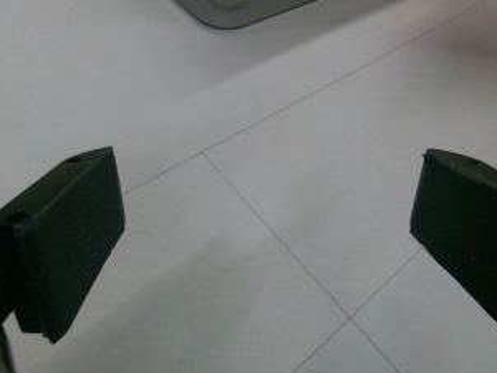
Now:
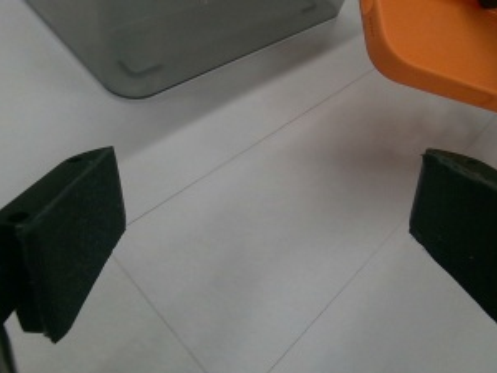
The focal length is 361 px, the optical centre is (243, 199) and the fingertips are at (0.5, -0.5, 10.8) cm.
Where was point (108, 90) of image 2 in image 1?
[198, 21]
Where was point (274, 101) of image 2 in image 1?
[367, 36]
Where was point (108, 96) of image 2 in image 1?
[197, 27]
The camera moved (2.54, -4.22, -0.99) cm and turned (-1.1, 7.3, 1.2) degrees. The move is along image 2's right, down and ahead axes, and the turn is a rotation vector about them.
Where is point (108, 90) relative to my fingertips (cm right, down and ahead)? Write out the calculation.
Match in image 1: (198, 21)
Lens distortion: small
With the camera's turn undone = (198, 21) rotated by (1.1, -7.3, -1.2) degrees = (146, 9)
Parallax in y = 9 − 90 = -81 px
Pixels from centre = 9 − 199 = -190 px
Depth = (focal length × move down − pixels from centre × move ahead) ÷ parallax = (361 × (-4.22) − (-190) × (-0.99)) ÷ (-81) = (-1523.42 − 188.1) ÷ (-81) = -1711.52 ÷ (-81) = 21.1 cm
Right of the camera = (x − centre x) × depth ÷ focal length = (108 − 243) × 21.1 ÷ 361 = -7.9 cm
Down from the camera = (y − centre y) × depth ÷ focal length = (90 − 199) × 21.1 ÷ 361 = -6.4 cm
From the fingertips = (right, down, depth) − fingertips = (-7.9, -6.4, 21.1) − (0.5, -0.5, 10.8) = (-8.4, -5.9, 10.3) cm
Between the fingers? no
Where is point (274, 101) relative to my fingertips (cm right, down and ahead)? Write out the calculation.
Match in image 1: (367, 36)
Lens distortion: small
With the camera's turn undone = (367, 36) rotated by (1.1, -7.3, -1.2) degrees = (315, 31)
Parallax in y = 31 − 101 = -70 px
Pixels from centre = 31 − 199 = -168 px
Depth = (focal length × move down − pixels from centre × move ahead) ÷ parallax = (361 × (-4.22) − (-168) × (-0.99)) ÷ (-70) = (-1523.42 − 166.32) ÷ (-70) = -1689.74 ÷ (-70) = 24.1 cm
Right of the camera = (x − centre x) × depth ÷ focal length = (274 − 243) × 24.1 ÷ 361 = 2.1 cm
Down from the camera = (y − centre y) × depth ÷ focal length = (101 − 199) × 24.1 ÷ 361 = -6.5 cm
From the fingertips = (right, down, depth) − fingertips = (2.1, -6.5, 24.1) − (0.5, -0.5, 10.8) = (1.6, -6.0, 13.3) cm
Between the fingers? no
